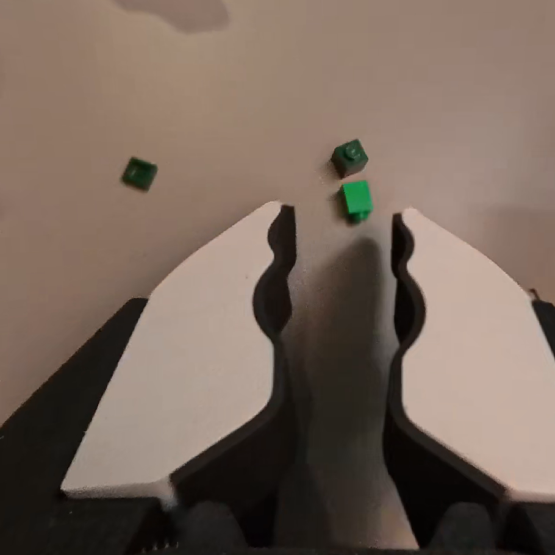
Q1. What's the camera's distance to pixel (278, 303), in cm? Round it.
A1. 11 cm

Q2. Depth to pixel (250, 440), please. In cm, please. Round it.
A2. 7 cm

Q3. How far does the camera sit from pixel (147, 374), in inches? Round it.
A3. 3 in

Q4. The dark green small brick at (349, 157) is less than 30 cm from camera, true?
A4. yes

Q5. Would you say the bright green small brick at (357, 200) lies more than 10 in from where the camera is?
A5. no

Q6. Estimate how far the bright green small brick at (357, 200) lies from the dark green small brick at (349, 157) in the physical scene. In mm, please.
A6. 13 mm

